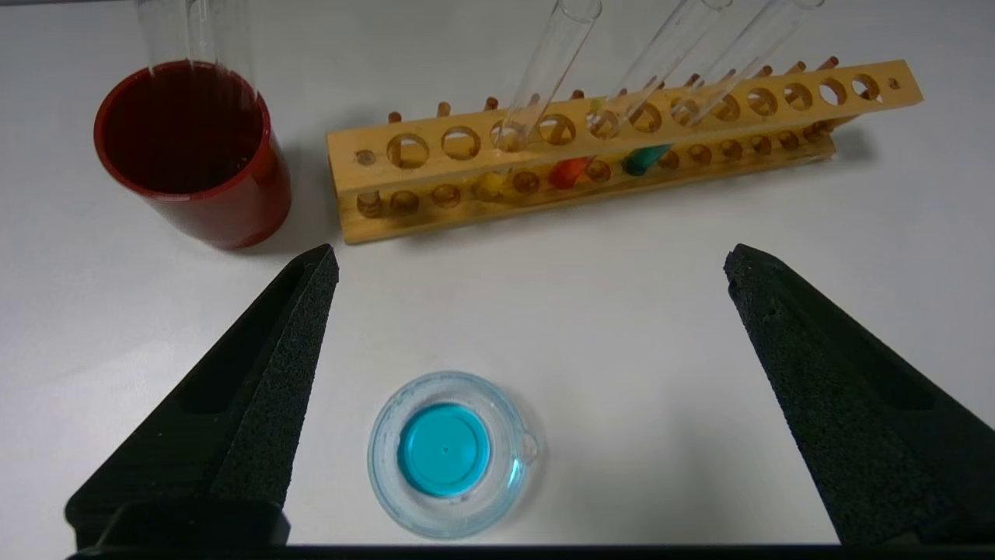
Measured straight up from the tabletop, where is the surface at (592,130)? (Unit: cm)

9

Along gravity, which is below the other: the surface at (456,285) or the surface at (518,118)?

surface at (456,285)

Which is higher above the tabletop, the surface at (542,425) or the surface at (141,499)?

surface at (141,499)

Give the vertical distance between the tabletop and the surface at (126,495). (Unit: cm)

26

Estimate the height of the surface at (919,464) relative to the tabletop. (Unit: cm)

28

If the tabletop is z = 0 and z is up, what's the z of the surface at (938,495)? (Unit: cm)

28

